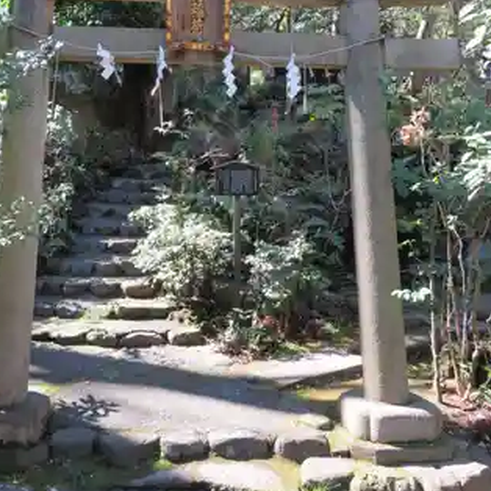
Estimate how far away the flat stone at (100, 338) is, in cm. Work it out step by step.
Endpoints: (86, 335), (118, 340)
True size ≈ 34.4 cm
Size in the image = √((118 − 86)² + (340 − 335)²) = 32 px
Focal length ≈ 630 px
Depth = focal length × true size ÷ size in the image = 630 × 34.4 ÷ 32 = 677.2 cm
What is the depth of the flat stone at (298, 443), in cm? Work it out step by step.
Endpoints: (274, 452), (327, 438)
True size ≈ 36.9 cm
Size in the image = √((327 − 274)² + (452 − 438)²) = 55 px
Depth = focal length × true size ÷ size in the image = 630 × 36.9 ÷ 55 = 422.7 cm
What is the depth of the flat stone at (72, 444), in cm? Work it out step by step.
Endpoints: (49, 442), (94, 442)
True size ≈ 29.8 cm
Size in the image = 94 − 49 = 45 px
Depth = focal length × true size ÷ size in the image = 630 × 29.8 ÷ 45 = 417.2 cm
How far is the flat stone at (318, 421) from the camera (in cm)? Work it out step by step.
Endpoints: (298, 418), (333, 424)
True size ≈ 25.8 cm
Size in the image = √((333 − 298)² + (424 − 418)²) = 36 px
Depth = focal length × true size ÷ size in the image = 630 × 25.8 ÷ 36 = 451.5 cm
